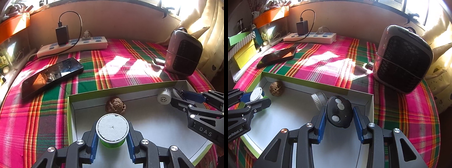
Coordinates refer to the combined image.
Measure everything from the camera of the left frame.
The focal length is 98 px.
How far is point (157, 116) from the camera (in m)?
0.151
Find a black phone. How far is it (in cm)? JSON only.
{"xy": [51, 76], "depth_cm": 18.2}
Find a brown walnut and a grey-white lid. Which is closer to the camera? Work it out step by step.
Brown walnut: pixel (116, 106), depth ~ 12.8 cm
Grey-white lid: pixel (112, 130), depth ~ 9.4 cm
Depths: 9.4 < 12.8
Closer to the camera: grey-white lid
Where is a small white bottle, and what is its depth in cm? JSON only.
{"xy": [164, 97], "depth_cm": 15.4}
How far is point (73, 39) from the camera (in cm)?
37.4
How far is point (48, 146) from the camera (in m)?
0.107
